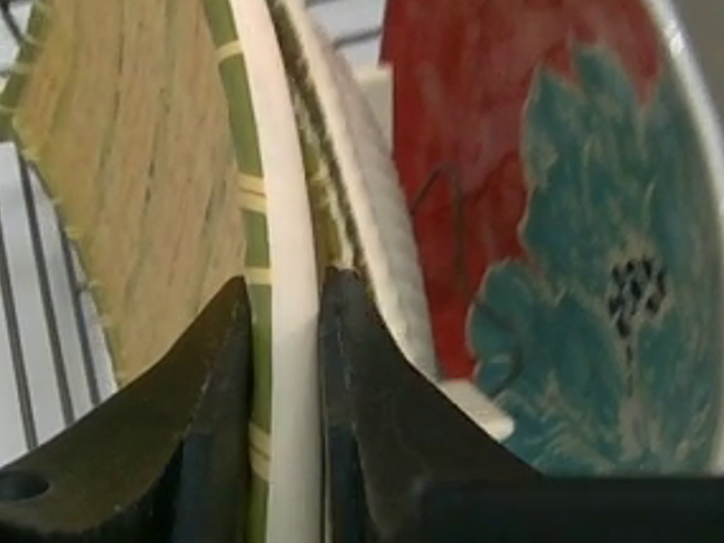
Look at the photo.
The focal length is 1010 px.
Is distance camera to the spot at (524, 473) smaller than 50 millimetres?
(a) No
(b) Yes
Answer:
(a)
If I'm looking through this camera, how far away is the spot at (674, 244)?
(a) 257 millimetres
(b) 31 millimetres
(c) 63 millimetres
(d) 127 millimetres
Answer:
(a)
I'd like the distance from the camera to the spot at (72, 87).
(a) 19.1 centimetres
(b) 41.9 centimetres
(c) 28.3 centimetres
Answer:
(c)
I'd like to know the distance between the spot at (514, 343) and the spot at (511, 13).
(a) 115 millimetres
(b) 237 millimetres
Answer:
(a)
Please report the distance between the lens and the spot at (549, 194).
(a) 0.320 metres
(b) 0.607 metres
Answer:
(a)
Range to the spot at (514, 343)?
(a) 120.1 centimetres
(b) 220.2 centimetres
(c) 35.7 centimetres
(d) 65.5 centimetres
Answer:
(c)
